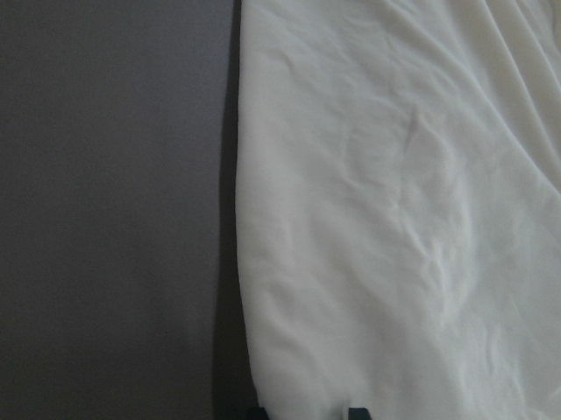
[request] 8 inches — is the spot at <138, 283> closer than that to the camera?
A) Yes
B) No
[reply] A) Yes
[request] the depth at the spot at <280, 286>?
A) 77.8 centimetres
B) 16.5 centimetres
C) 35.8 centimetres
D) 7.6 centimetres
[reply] B) 16.5 centimetres
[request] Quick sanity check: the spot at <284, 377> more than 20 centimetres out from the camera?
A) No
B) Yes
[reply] A) No
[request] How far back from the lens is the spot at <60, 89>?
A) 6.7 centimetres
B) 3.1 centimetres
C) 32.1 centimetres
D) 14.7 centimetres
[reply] D) 14.7 centimetres
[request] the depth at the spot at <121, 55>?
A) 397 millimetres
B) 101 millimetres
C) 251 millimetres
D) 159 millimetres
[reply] D) 159 millimetres
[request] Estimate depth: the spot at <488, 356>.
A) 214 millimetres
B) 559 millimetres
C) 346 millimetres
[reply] A) 214 millimetres
